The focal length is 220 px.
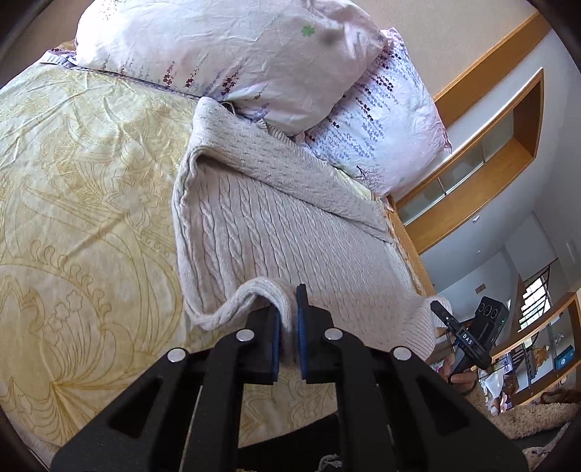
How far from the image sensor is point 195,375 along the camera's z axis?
6.3 centimetres

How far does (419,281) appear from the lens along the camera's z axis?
0.554 metres

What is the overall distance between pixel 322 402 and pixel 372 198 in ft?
1.956

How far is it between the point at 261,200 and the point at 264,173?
42mm

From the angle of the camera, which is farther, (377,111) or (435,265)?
(435,265)

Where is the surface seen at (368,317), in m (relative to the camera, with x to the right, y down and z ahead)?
(0.103, 0.104, 0.264)

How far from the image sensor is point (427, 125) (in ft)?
1.587

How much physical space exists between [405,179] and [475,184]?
1426mm

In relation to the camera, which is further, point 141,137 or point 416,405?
point 141,137

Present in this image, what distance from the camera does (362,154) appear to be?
0.523 meters

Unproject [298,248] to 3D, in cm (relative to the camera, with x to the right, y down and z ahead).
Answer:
(1.0, 1.2, 24.6)

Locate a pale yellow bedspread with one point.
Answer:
[80,218]

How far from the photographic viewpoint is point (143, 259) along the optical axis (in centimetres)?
12.8

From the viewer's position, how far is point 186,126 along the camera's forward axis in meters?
0.248

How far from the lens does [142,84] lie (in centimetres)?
22.4

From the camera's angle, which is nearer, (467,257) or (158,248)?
(158,248)

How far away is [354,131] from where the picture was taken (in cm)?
47.8

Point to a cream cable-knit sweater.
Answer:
[283,225]

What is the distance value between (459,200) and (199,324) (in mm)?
2020
